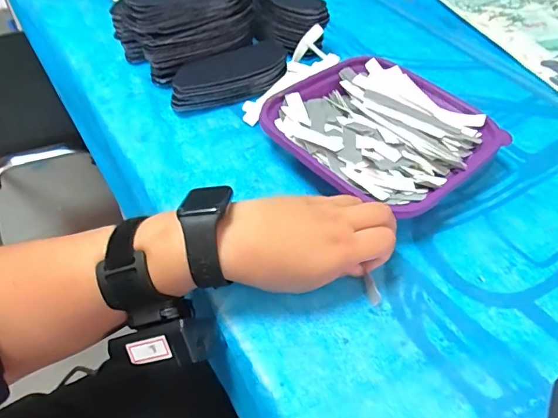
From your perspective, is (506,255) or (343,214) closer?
(343,214)

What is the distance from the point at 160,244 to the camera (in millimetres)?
276

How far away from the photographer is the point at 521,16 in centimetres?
70.3

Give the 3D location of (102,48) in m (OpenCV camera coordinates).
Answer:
(-0.214, -0.194, 0.535)

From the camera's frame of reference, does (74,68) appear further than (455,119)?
Yes

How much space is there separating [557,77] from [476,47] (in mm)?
113

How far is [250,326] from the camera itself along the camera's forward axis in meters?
0.314

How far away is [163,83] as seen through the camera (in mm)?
500

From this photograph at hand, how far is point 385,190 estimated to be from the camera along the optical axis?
0.374 m

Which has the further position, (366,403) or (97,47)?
(97,47)

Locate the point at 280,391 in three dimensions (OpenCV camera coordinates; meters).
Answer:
(0.001, 0.118, 0.285)

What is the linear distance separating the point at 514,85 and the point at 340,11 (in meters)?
0.276

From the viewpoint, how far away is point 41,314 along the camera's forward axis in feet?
0.966

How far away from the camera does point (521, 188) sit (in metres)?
0.434

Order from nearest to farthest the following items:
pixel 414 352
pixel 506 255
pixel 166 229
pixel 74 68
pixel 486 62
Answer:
pixel 166 229 → pixel 414 352 → pixel 506 255 → pixel 74 68 → pixel 486 62

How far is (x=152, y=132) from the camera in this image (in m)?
0.435

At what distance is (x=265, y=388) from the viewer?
0.936ft

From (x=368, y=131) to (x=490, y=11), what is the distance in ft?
1.461

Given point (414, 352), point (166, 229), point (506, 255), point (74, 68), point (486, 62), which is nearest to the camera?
point (166, 229)

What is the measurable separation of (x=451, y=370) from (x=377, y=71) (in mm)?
325

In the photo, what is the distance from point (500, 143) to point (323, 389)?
0.284 meters

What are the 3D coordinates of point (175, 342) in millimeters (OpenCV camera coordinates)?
(-67, 87, 286)

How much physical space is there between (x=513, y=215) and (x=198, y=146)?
306 mm
